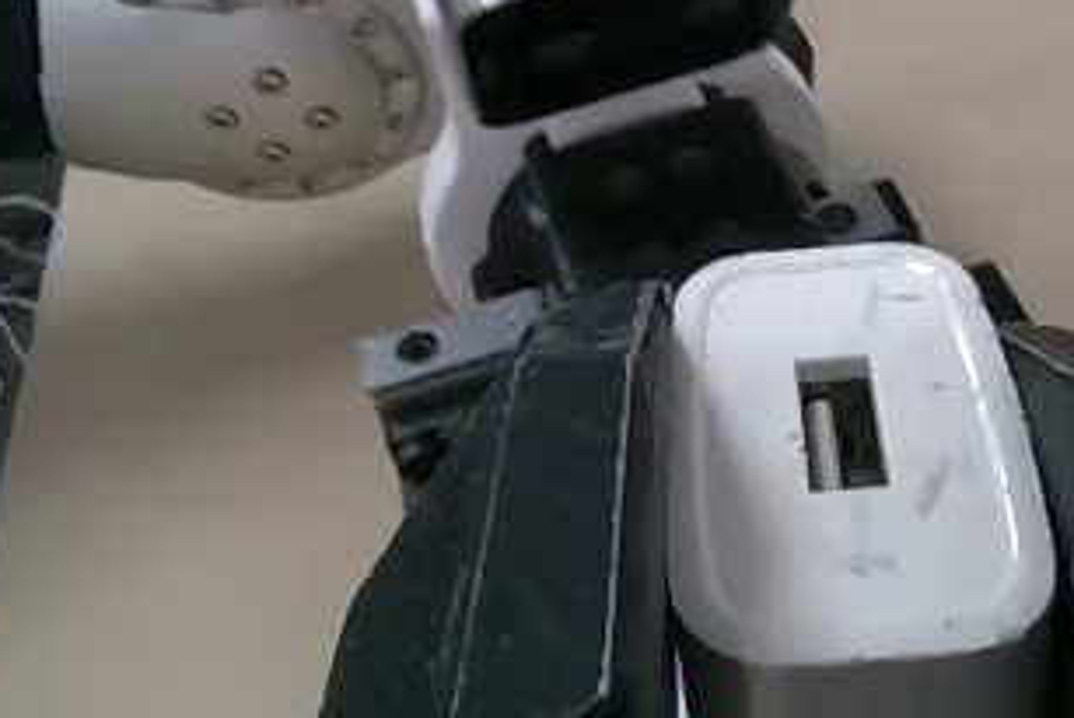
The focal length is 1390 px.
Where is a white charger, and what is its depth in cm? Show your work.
Position in the image: (858, 520)
Opposite edges: (689, 634), (1045, 623)
Size in the image = √((1045 − 689)² + (634 − 623)²) = 356 px
Real size ≈ 1.9 cm
Depth = focal length × real size / size in the image = 1390 × 1.9 / 356 = 7.4 cm
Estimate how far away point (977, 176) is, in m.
0.291
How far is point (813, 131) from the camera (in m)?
0.211
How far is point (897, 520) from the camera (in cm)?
7.8
